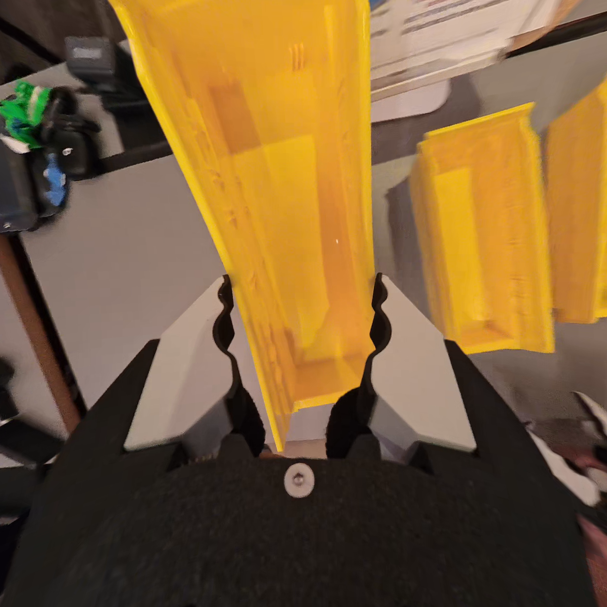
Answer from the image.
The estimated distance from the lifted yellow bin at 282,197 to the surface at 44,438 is 73 centimetres.
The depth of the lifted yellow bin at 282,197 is 23 centimetres.
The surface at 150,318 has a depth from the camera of 51 centimetres.
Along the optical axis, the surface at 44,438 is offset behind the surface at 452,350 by 46 centimetres.
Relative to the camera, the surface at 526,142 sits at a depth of 28 centimetres.
